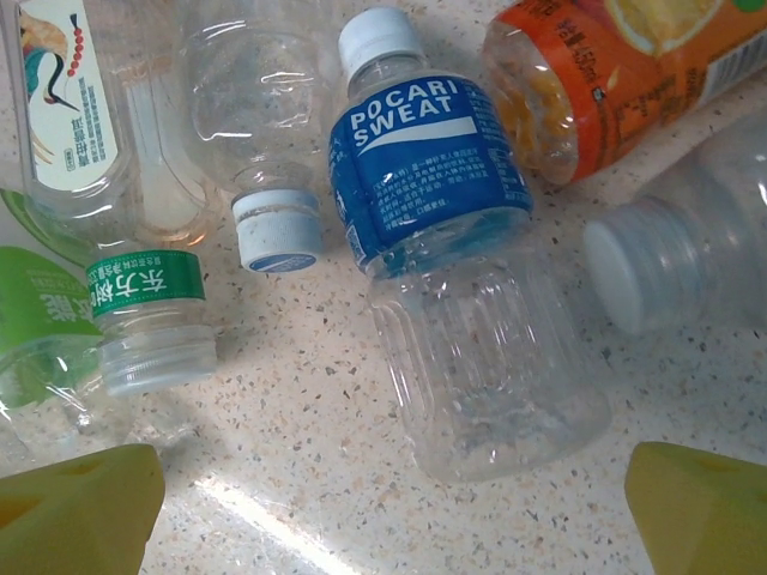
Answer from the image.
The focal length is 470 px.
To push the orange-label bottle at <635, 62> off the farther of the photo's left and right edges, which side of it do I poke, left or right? right
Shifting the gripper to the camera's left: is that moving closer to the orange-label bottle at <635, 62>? no
